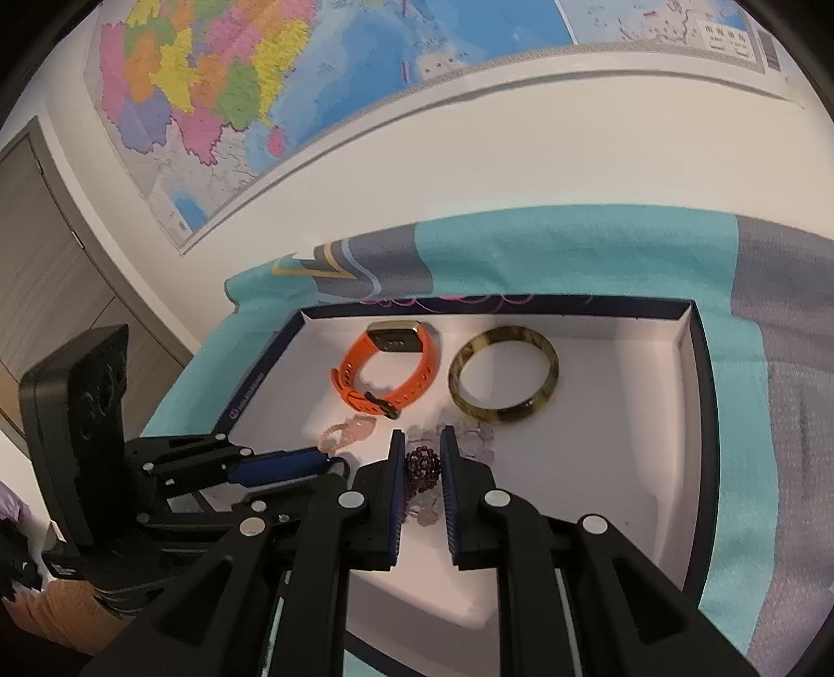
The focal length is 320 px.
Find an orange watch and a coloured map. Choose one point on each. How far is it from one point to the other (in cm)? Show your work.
Orange watch: at (395, 335), depth ≈ 20.6 cm
Coloured map: at (195, 147), depth ≈ 27.8 cm
Gap across the image ≈ 39.3 cm
Depth gap = 27.8 - 20.6 = 7.2 cm
Total distance = √(gap across the image² + depth gap²) = √(39.3² + 7.2²) = 40.0 cm
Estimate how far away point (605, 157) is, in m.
0.150
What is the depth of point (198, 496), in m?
0.180
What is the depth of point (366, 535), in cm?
6.8
